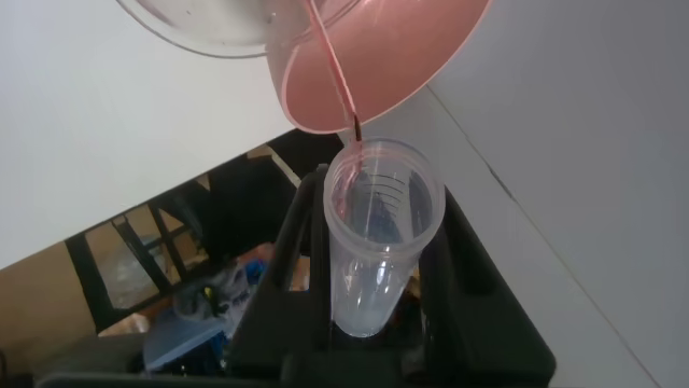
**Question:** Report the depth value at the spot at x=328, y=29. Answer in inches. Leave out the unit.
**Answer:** 10.3

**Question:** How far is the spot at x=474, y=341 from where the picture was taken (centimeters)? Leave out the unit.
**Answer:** 6.7

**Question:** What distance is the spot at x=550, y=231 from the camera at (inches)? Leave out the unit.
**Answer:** 14.2

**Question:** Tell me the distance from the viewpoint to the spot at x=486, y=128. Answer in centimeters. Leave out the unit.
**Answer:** 37.3

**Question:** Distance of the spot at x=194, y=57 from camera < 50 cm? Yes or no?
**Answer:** yes

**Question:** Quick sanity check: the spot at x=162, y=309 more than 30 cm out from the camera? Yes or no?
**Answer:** yes

